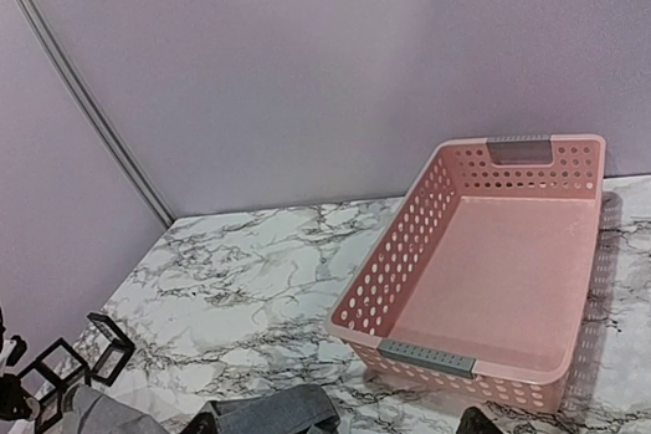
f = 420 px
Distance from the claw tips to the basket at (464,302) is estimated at 34.8 centimeters.
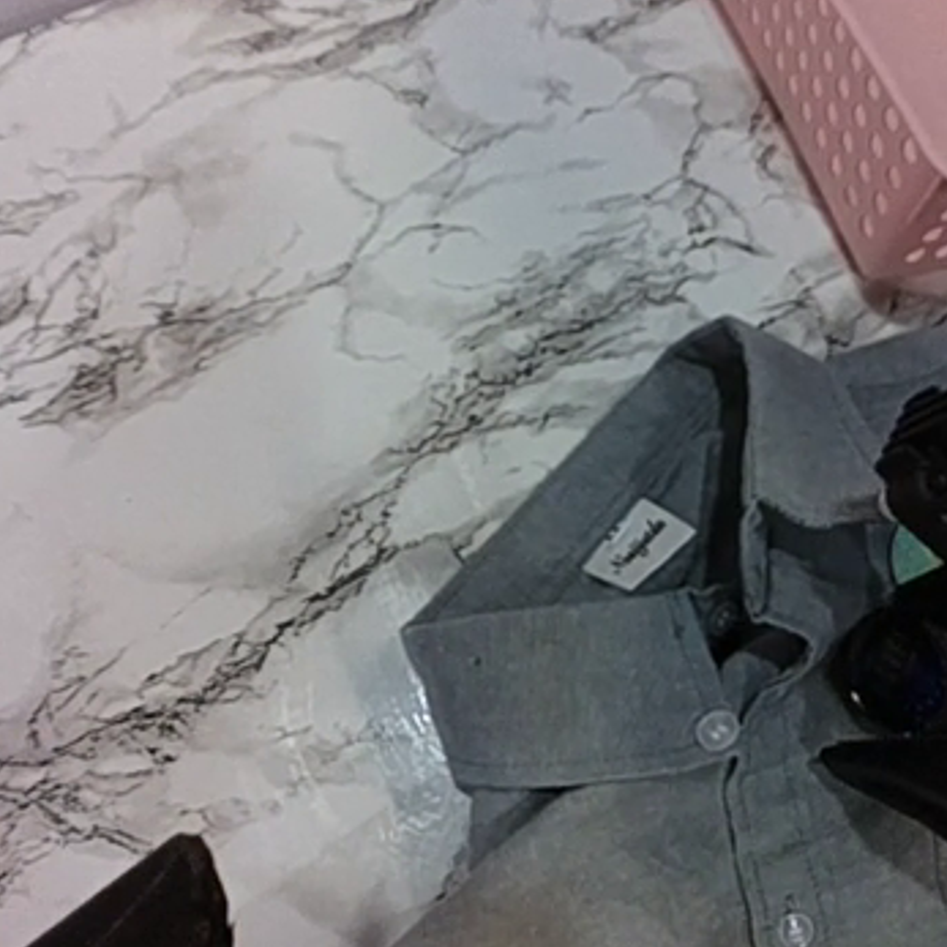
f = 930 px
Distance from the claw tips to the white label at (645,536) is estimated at 19.6 centimeters.
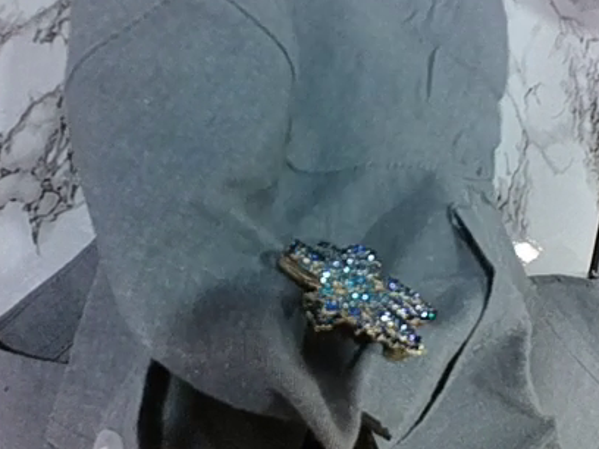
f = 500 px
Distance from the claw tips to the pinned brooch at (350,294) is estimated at 3.3 centimeters.
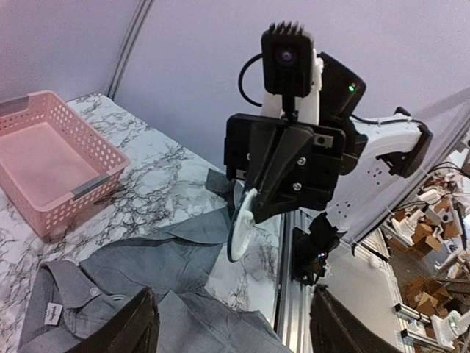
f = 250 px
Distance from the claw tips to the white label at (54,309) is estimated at 31.6 centimeters.
